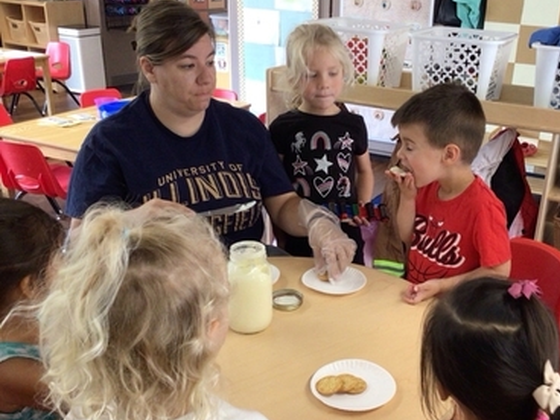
Does the glass jar of milk have a width larger than 0.13m?
A) No B) Yes
Answer: A
Who's farther from the camera here, the clear plastic glove or the white paper plate at (364, 372)?
A) the white paper plate B) the clear plastic glove
Answer: B
Estimate the distance from the camera to the glass jar of milk.
A) 2.65m B) 1.84m
Answer: B
How long does the glass jar of milk measure from end to end?
A) 0.18m B) 0.04m C) 0.09m
Answer: A
For the log: distance between the white paper plate at (364, 372) and the glass jar of milk at (248, 288)?
A) 0.14m B) 0.29m
Answer: B
